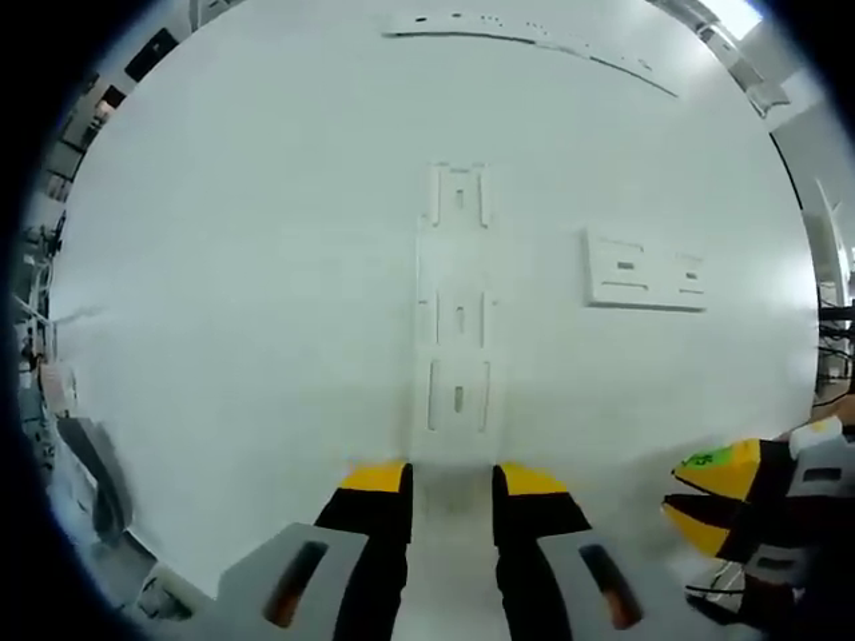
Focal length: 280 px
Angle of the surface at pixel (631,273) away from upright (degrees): 90
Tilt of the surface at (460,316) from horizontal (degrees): 0
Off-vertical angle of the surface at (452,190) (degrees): 90
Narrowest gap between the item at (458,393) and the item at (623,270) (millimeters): 57
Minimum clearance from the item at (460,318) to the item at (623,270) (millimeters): 52
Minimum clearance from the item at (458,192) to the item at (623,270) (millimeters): 50
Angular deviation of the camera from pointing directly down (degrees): 4
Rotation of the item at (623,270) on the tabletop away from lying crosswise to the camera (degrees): 2
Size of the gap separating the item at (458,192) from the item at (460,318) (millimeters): 28
